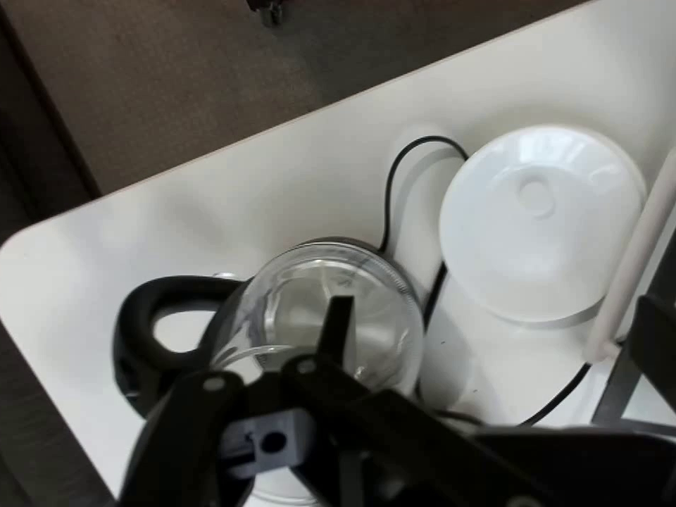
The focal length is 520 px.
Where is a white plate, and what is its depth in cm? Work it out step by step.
Location: (544, 198)
Edges: (495, 312), (576, 127)
Apparent size = sqrt((576 - 495)**2 + (312 - 127)**2) = 202 px
Actual size ~ 17.3 cm
Depth = focal length * actual size / apparent size = 520 * 17.3 / 202 = 44.5 cm
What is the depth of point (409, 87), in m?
0.433
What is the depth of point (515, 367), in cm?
50.8
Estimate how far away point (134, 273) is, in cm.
50.8
